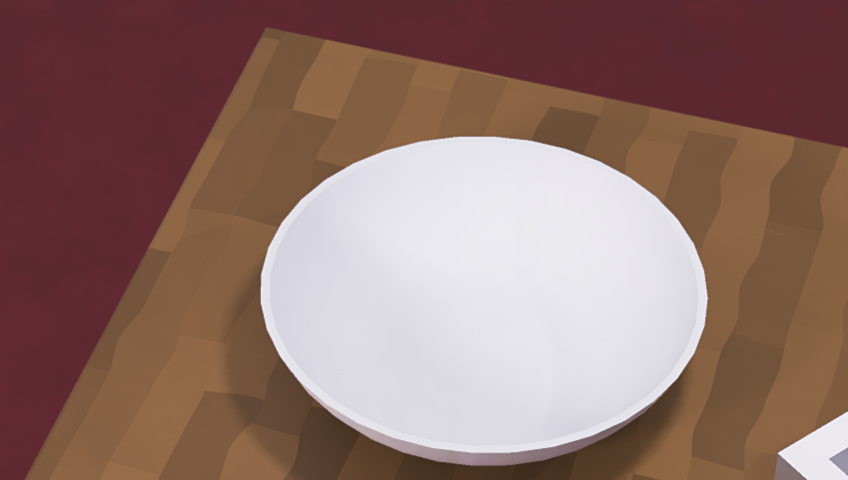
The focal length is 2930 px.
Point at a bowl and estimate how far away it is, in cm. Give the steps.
Location: (483, 299)
Edge pixels: (261, 301), (706, 301)
Span in the image = 706 − 261 = 445 px
Real span ≈ 15.3 cm
Depth = focal length × real span / span in the image = 2930 × 15.3 / 445 = 100.7 cm
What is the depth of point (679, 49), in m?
2.378
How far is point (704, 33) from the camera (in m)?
2.392
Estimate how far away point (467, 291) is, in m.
1.061
